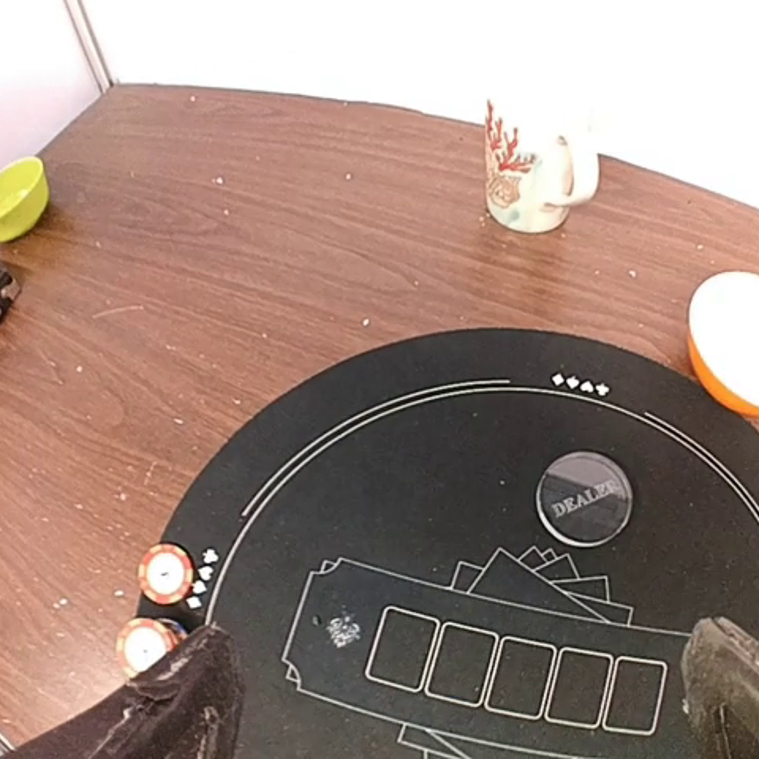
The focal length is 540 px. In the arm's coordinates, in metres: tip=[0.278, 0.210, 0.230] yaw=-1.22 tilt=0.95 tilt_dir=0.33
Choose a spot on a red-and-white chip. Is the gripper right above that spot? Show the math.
Red-and-white chip: pixel (165, 570)
Going straight down, the gripper lands at: (452, 668)
Offset right in the image: about -0.184 m
Offset up in the image: about 0.048 m
Image right, in the arm's axes = (cos(yaw), sin(yaw)) = (cos(-1.22), sin(-1.22)) = (0.344, -0.939)
Image up, in the arm's axes = (-sin(yaw), cos(yaw)) = (0.939, 0.344)
Move = offset right * image right + offset up * image up = -0.184 * (0.344, -0.939) + 0.048 * (0.939, 0.344) = (-0.018, 0.189) m
Target = tip + move = (0.278, 0.210) + (-0.018, 0.189) = (0.260, 0.399) m
Distance to move = sqrt((-0.018)^2 + 0.189^2) = 0.190 m
Lined up (within 0.02 m)? 0.190 >= 0.02, so no
